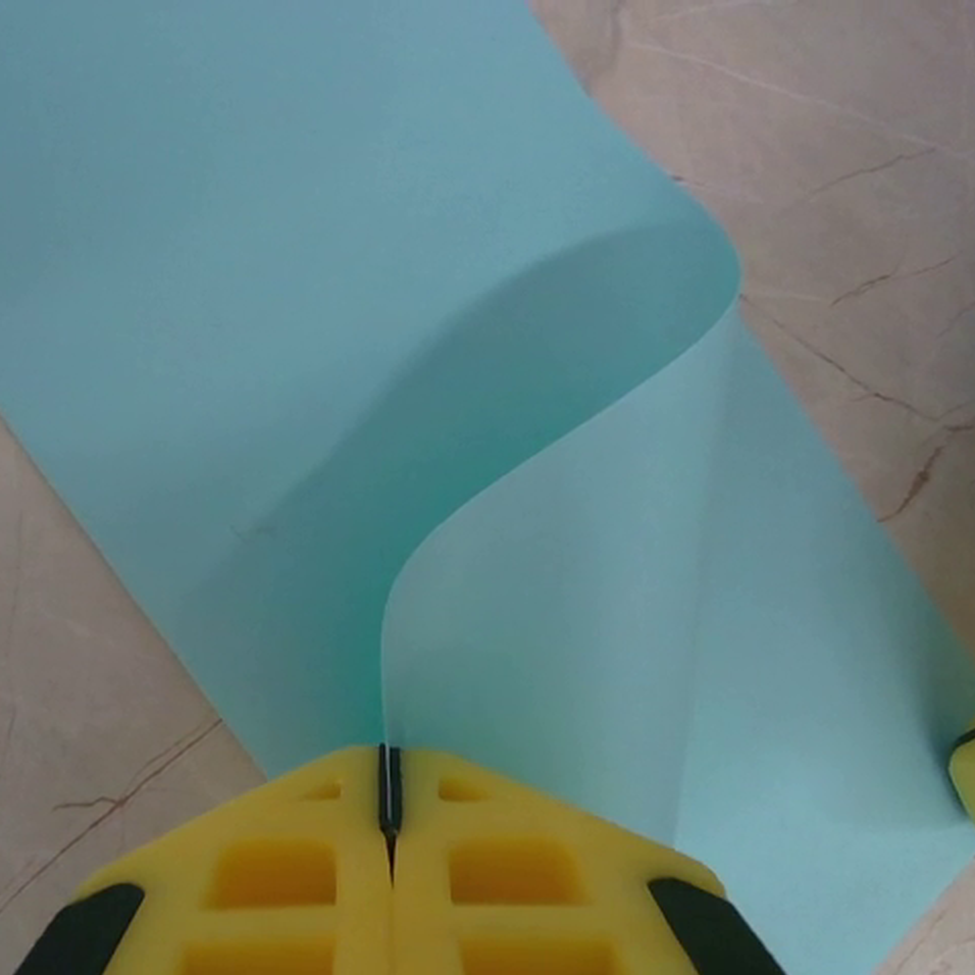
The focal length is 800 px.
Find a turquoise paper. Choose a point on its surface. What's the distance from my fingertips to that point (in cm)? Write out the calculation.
Where the fingertips would meet: pixel (392, 795), depth ≈ 9.3 cm
Turquoise paper: pixel (341, 317), depth ≈ 11.0 cm
Forward = object depth - fingertip depth = 11.0 - 9.3 = 1.7 cm
Right of the fingertips ≈ -0.7 cm
Down from the fingertips ≈ -5.9 cm
Distance = sqrt(forward^2 + right^2 + down^2) = sqrt(1.7^2 + (-0.7)^2 + (-5.9)^2) = 6.2 cm
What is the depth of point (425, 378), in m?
0.11
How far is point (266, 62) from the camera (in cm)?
11.0
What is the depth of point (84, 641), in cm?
10.2
